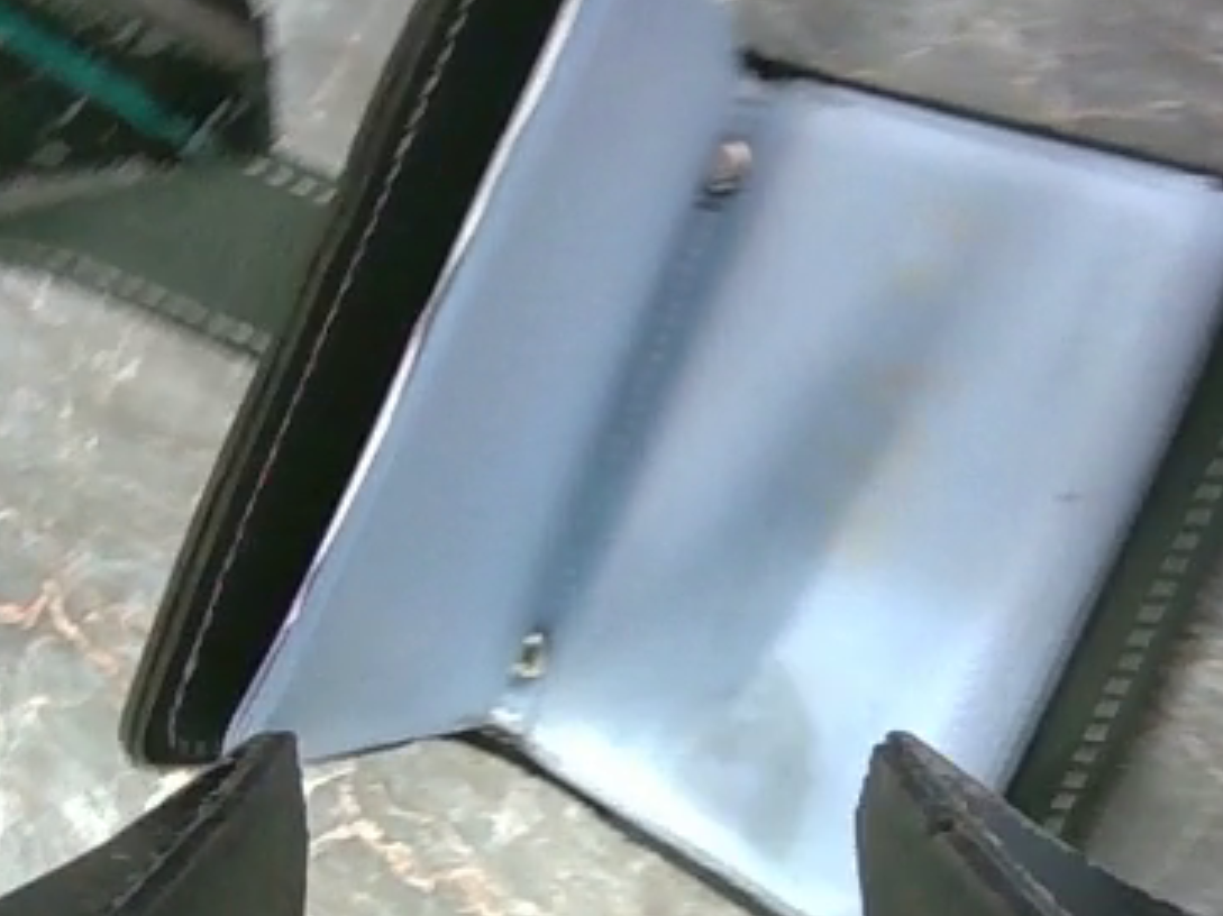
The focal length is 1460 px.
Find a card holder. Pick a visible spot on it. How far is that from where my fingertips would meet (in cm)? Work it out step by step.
Where the fingertips would meet: at (580, 761), depth ≈ 15.0 cm
Card holder: at (776, 382), depth ≈ 18.5 cm
Ahead = object depth - fingertip depth = 18.5 - 15.0 = 3.5 cm
Right of the fingertips ≈ 2.5 cm
Down from the fingertips ≈ -4.4 cm
Straight-line distance = sqrt(ahead^2 + right^2 + down^2) = sqrt(3.5^2 + 2.5^2 + (-4.4)^2) = 6.2 cm
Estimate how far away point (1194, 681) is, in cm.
16.6
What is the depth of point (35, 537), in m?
0.272
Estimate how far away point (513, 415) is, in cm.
17.5
